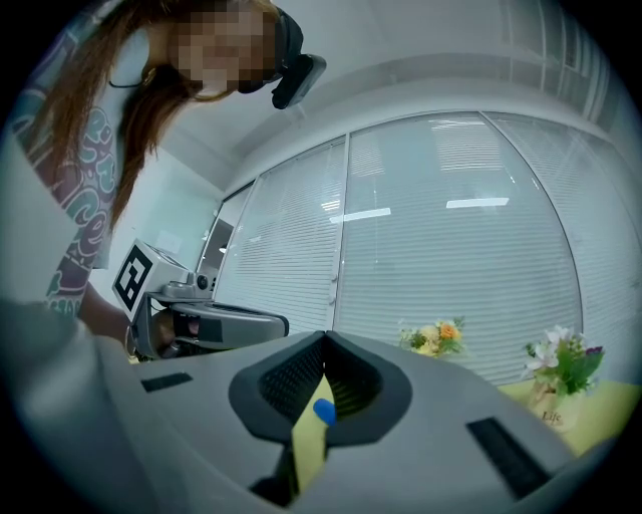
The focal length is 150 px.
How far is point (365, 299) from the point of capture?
559 millimetres

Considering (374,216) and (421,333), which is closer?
(421,333)

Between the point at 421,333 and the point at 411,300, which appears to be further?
the point at 411,300

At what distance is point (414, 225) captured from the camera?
563 mm

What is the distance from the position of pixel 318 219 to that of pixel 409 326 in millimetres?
675

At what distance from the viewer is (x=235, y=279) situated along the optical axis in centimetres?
102.7

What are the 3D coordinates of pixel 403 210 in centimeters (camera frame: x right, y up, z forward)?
(35.4, 20.4, 60.9)

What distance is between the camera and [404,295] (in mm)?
495

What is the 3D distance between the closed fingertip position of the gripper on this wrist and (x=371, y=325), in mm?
489

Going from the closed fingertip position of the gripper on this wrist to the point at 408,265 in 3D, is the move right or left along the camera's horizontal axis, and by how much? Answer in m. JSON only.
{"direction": "right", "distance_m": 0.326}

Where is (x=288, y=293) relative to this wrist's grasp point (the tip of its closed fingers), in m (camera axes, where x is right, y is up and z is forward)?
(-0.171, -0.136, 0.639)

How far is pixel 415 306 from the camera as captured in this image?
46.3 centimetres

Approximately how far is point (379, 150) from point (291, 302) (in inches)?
41.19

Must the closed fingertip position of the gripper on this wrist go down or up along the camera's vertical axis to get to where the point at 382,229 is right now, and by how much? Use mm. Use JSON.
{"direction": "up", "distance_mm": 171}

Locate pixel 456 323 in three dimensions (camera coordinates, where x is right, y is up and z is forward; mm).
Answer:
(410, -207, 353)

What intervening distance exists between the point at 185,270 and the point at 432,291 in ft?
2.062

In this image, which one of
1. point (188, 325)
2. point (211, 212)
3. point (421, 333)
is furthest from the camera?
point (211, 212)

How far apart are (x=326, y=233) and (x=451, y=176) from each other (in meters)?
0.685

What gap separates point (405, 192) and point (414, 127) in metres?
0.620

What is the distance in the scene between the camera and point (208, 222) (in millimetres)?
1811

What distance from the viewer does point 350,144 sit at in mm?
988

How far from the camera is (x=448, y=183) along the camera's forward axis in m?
0.536

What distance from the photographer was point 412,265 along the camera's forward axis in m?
0.516

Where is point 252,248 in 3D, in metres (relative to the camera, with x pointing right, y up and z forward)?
(-0.529, 0.060, 1.064)

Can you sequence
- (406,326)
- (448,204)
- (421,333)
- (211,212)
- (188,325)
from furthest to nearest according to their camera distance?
(211,212) > (448,204) > (406,326) > (421,333) > (188,325)

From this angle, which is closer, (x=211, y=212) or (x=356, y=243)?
(x=356, y=243)

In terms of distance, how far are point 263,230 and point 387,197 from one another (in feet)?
2.844
